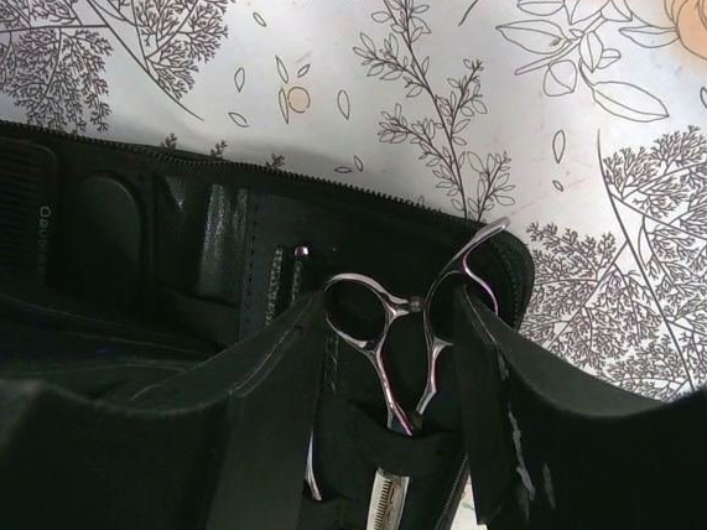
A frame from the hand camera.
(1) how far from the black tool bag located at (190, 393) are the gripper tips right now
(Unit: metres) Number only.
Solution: 0.082
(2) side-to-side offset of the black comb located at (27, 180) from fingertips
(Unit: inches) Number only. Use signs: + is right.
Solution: -4.2
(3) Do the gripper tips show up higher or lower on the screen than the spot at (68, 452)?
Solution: higher
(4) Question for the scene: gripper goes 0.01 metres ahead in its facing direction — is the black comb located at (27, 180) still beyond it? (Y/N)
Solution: Y
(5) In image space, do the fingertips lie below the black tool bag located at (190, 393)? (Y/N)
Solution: N
